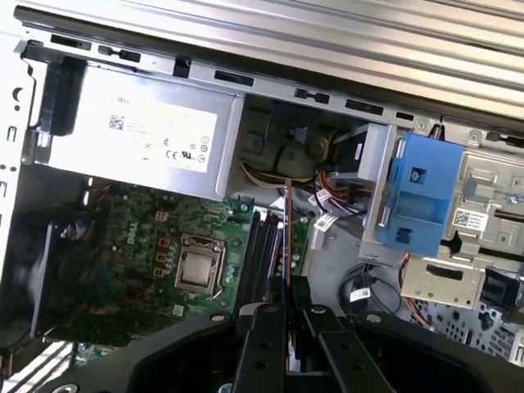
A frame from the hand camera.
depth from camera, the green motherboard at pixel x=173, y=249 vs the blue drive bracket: farther
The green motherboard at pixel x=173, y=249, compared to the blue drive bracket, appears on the left side in the image.
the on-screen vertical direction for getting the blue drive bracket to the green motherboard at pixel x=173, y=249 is down
